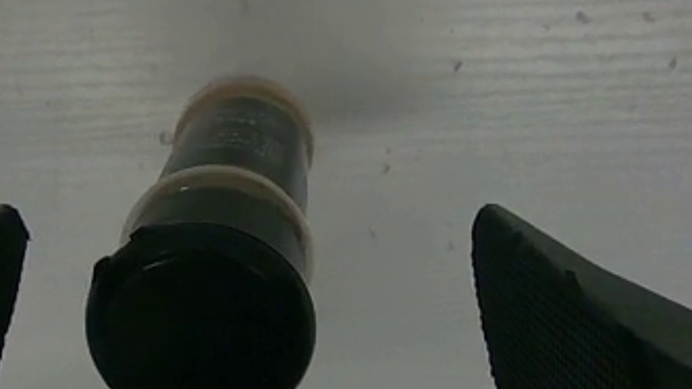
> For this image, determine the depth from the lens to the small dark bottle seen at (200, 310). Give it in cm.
Roughly 14 centimeters from the viewpoint.
